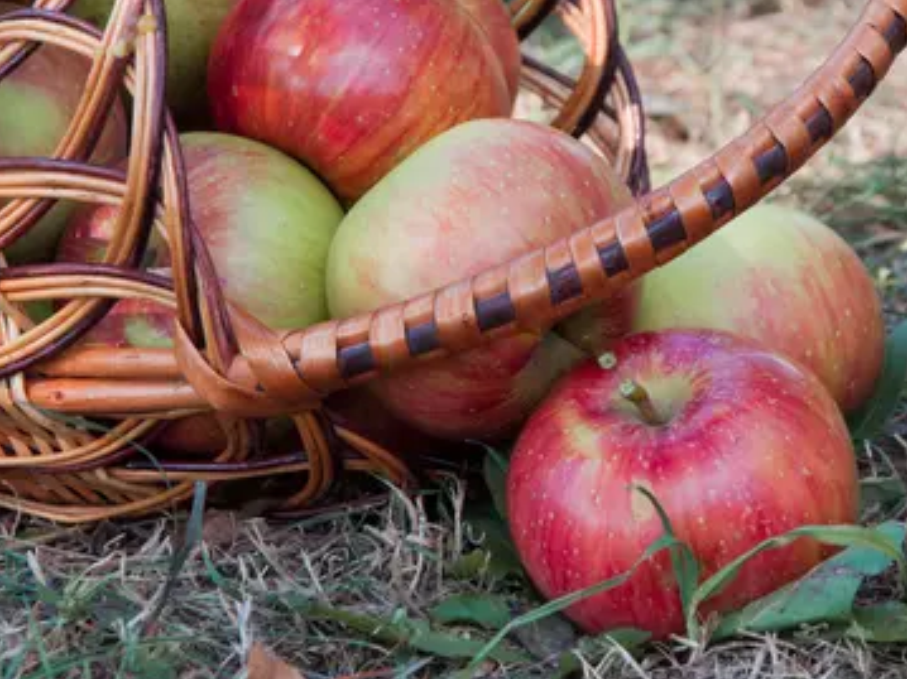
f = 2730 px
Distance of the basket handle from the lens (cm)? 61.0 cm
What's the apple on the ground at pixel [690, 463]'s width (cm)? 8.0 cm
